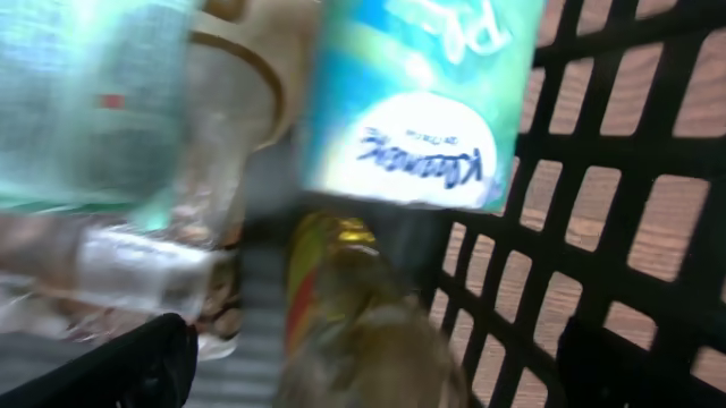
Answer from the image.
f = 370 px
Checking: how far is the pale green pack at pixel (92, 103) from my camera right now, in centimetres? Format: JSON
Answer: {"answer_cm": 12.2}
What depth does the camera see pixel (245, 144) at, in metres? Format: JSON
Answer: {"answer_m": 0.170}
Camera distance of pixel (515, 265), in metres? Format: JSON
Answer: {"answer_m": 0.143}
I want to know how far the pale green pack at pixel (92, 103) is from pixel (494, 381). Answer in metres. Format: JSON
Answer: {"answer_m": 0.176}
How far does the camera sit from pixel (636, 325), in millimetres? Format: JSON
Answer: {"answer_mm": 96}
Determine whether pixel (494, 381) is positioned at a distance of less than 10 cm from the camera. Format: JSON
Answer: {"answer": false}
